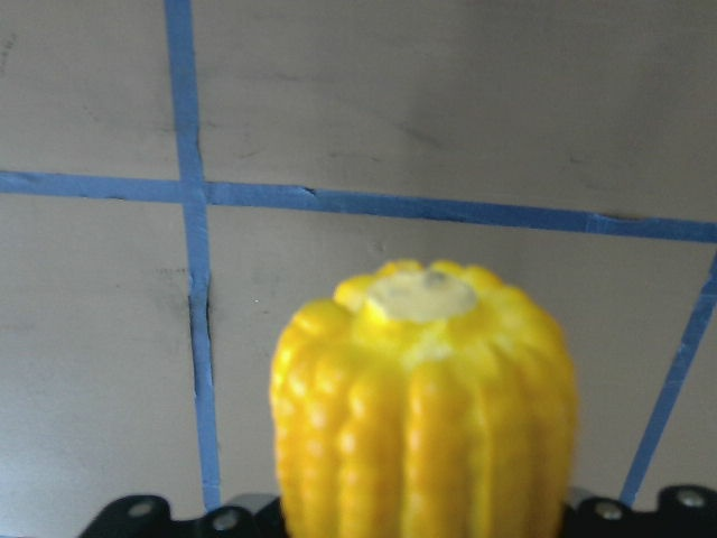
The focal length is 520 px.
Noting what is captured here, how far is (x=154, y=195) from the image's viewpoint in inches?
8.49

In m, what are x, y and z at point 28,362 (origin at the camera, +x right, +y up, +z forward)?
(-0.164, -0.046, 0.253)

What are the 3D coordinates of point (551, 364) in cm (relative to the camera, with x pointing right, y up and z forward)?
(6.0, -3.1, 16.4)

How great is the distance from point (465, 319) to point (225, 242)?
4.42 inches

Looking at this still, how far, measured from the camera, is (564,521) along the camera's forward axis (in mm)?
110

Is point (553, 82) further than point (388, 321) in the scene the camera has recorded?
Yes

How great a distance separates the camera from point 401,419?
0.470ft

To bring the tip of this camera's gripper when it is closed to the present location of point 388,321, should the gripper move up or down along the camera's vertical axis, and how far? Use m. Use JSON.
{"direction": "up", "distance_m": 0.042}

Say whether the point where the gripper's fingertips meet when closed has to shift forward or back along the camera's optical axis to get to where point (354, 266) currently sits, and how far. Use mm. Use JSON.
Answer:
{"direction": "forward", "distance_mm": 69}

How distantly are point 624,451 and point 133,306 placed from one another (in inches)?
10.27

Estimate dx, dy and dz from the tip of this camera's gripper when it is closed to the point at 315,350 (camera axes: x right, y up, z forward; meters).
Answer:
(-0.027, 0.033, 0.003)

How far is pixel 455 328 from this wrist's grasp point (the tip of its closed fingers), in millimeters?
43

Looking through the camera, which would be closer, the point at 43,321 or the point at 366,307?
the point at 366,307

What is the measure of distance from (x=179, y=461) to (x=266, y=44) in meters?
0.217

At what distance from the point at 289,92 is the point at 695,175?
16.7cm

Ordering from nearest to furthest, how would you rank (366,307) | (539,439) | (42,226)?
1. (539,439)
2. (366,307)
3. (42,226)

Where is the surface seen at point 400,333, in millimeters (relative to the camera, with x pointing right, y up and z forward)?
(12, -20, 161)

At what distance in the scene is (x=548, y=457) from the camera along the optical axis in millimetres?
152

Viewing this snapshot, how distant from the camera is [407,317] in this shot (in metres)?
0.165

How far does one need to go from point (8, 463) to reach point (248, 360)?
0.156m

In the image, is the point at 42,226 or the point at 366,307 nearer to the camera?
the point at 366,307

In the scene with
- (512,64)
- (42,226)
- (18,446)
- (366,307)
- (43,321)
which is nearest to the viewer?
(366,307)

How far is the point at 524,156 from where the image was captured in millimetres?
208

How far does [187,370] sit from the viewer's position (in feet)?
0.834

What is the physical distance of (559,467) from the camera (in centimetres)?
15.5

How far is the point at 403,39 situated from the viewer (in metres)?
0.189

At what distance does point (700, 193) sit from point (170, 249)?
0.740ft
